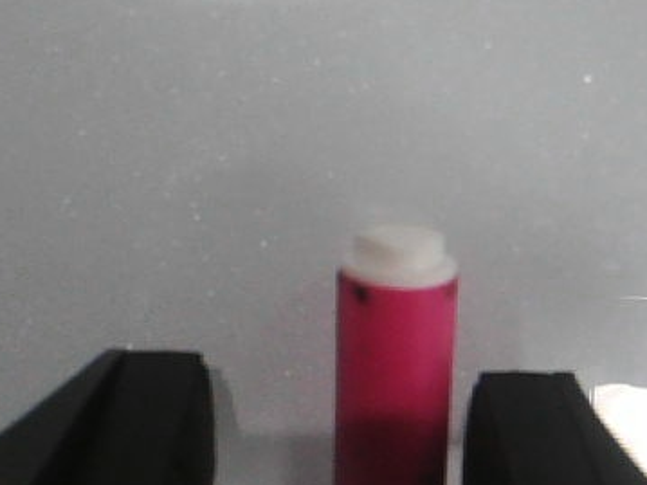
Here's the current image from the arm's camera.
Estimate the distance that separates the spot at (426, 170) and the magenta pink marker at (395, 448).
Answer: Approximately 4 cm.
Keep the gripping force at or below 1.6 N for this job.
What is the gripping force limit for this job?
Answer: 1.6 N
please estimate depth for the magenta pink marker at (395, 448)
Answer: Approximately 11 cm.
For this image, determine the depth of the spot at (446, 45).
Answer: Approximately 11 cm.
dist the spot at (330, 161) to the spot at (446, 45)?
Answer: Approximately 2 cm.
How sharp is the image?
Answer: The image is rather soft and blurry, with little fine detail.
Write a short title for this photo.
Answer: Gripper over a grey speckled surface
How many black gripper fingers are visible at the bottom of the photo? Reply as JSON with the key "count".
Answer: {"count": 2}
